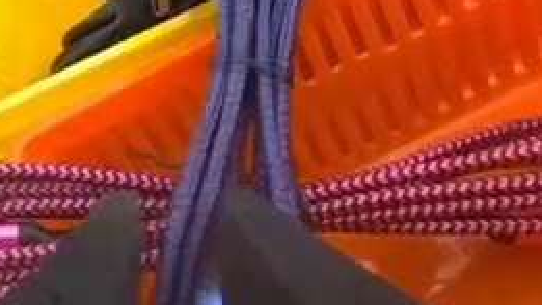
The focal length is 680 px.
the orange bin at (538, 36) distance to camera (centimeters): 19
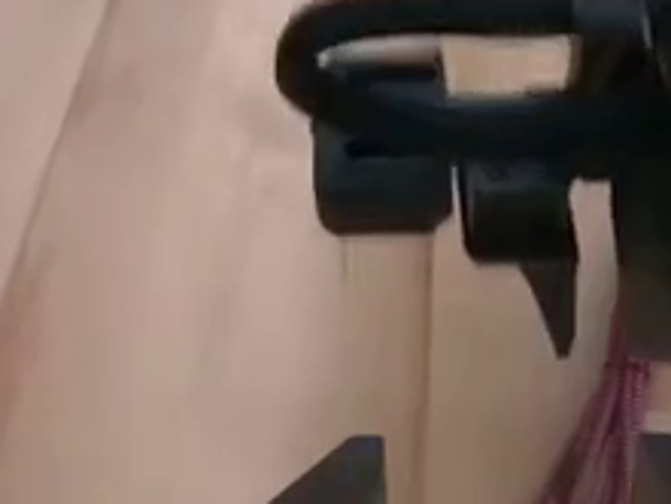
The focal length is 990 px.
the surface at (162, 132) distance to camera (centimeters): 38
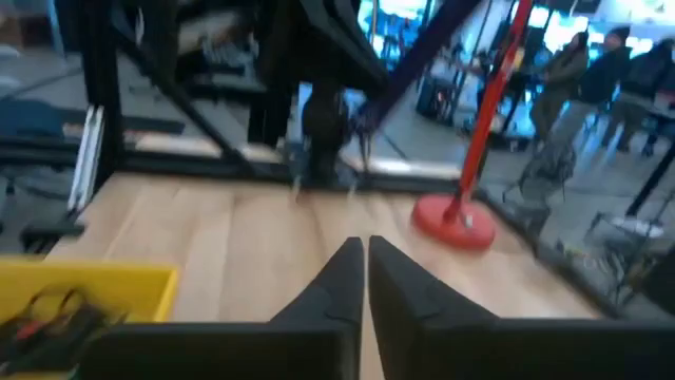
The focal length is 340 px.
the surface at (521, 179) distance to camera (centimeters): 304
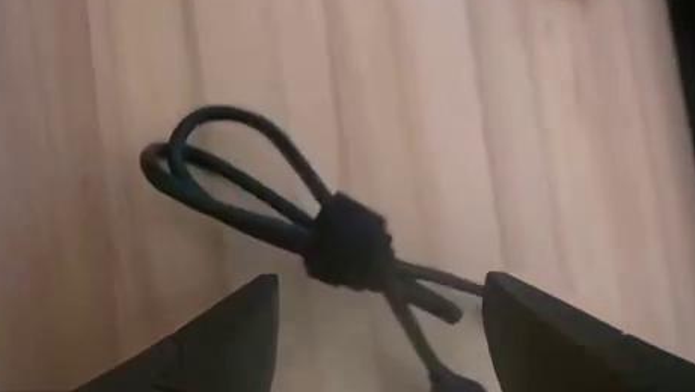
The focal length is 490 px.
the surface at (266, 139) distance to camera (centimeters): 13
